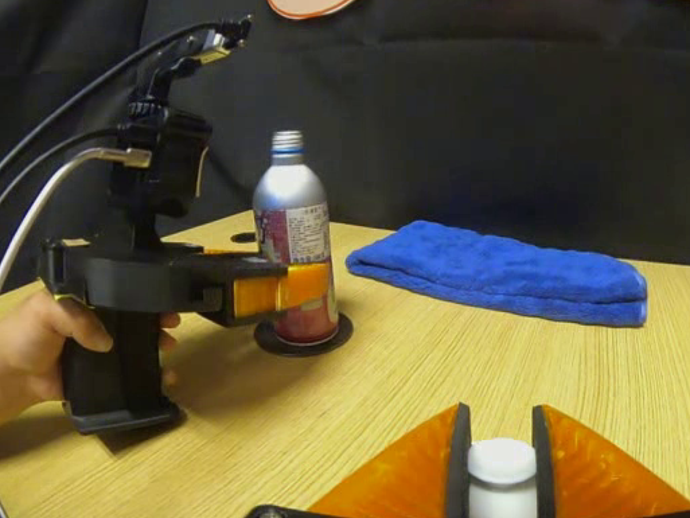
Query: Where along the depth axis is the surface at (361,224), counting from the camera? A rough figure will do. Say it as you would aloud.
Result: seventy-one centimetres
Query: Of the blue cloth located at (499,269) and the surface at (326,459), which sits deeper in the scene?
Result: the blue cloth located at (499,269)
Query: Checking: how far is the surface at (361,224) from the blue cloth located at (499,269)? A rough figure will do. Say it as you would aloud.
Result: thirty centimetres
Query: Which would the camera see as farther away: the surface at (437,319) or the surface at (213,67)?
Result: the surface at (213,67)
Query: At what distance from the camera does the surface at (614,86) appear? A rough figure will do. Say it as you would aloud.
Result: forty centimetres
Query: Depth reading at the surface at (452,218)? A rough figure will do. Say it as you would aloud.
Result: sixty-two centimetres
Query: What's the length of the vector from the surface at (437,319) to the surface at (614,86)? A rough figure will do. Say it as you would aloud.
Result: thirty-eight centimetres
